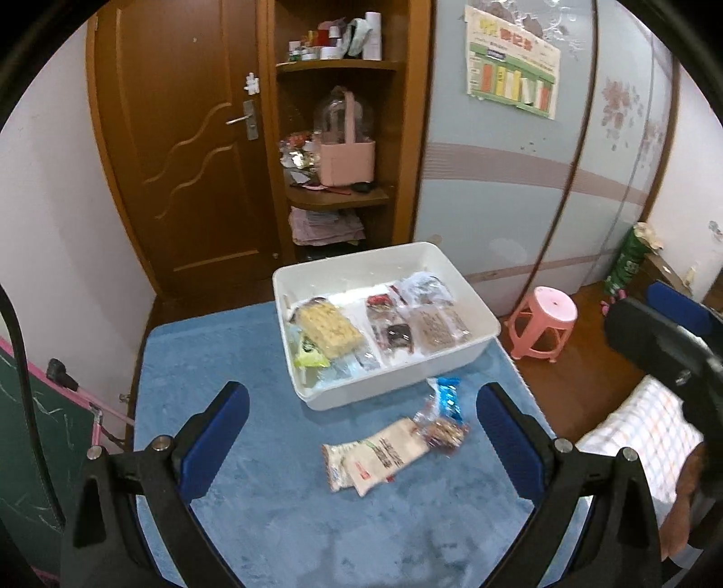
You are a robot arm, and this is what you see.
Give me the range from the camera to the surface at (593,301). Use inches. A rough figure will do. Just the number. 60
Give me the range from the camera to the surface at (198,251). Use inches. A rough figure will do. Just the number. 51
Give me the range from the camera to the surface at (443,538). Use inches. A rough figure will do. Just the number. 10
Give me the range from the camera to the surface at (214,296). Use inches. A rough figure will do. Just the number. 57
